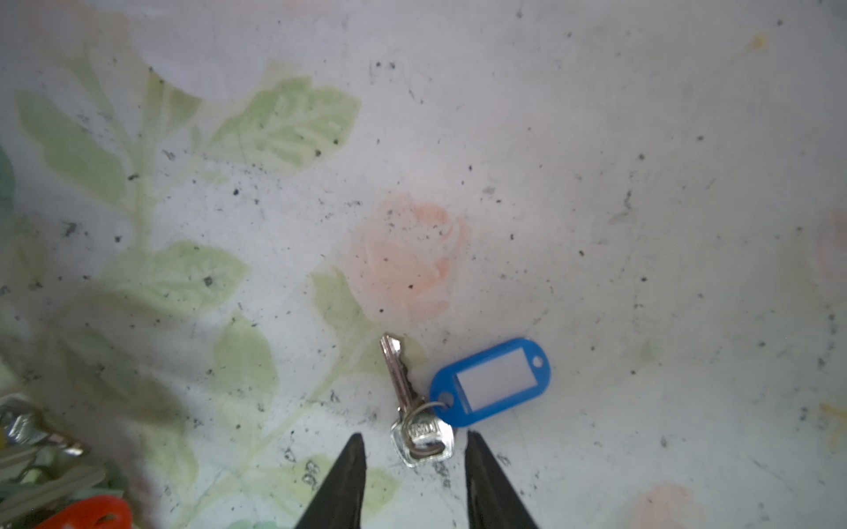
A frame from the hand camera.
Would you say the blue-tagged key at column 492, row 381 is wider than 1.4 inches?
no

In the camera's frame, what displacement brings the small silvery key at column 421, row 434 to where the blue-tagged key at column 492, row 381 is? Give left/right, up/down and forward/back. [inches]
right by 1.1, up by 0.8 and back by 0.0

